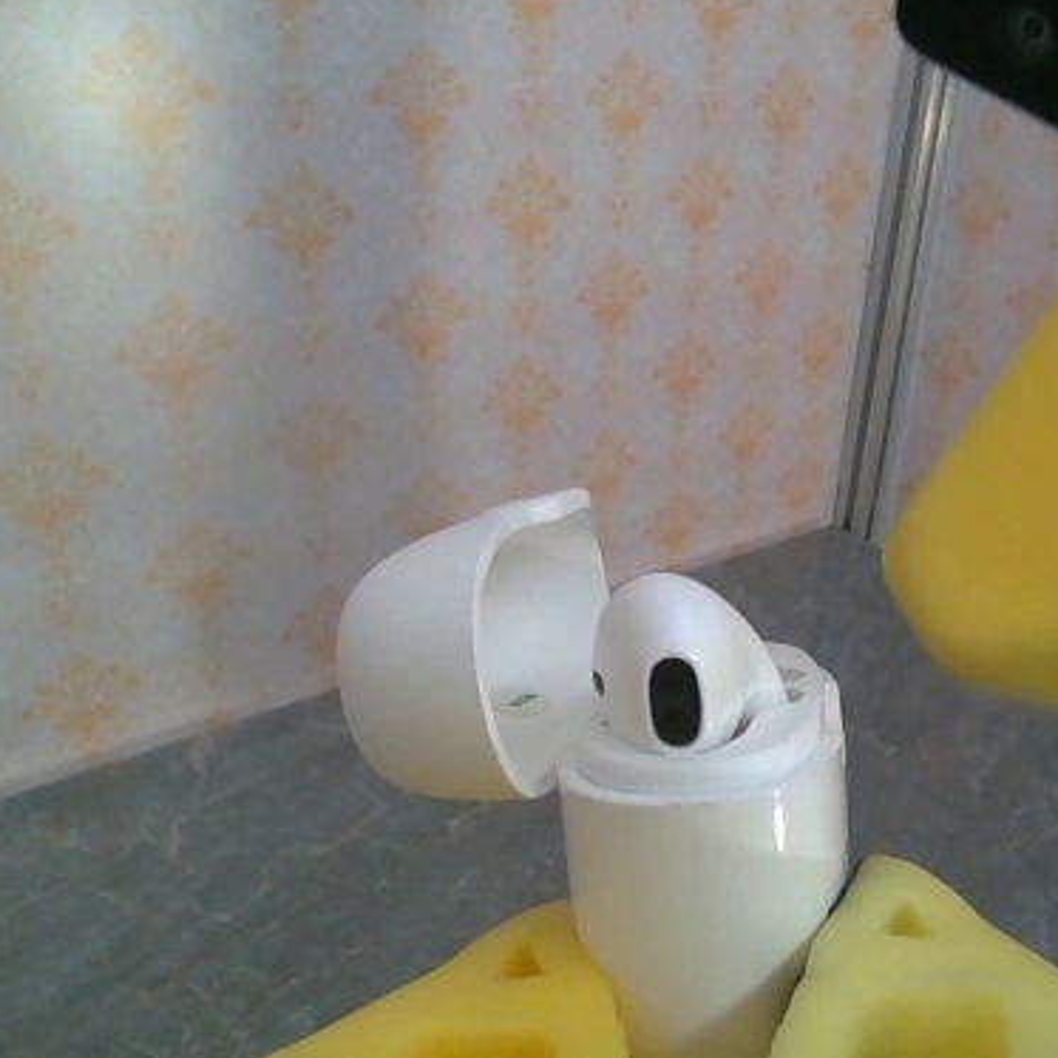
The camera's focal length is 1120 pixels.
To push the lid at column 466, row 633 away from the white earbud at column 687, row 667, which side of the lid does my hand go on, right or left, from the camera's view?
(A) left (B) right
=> B
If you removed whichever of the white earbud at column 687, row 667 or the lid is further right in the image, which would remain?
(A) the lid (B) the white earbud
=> A
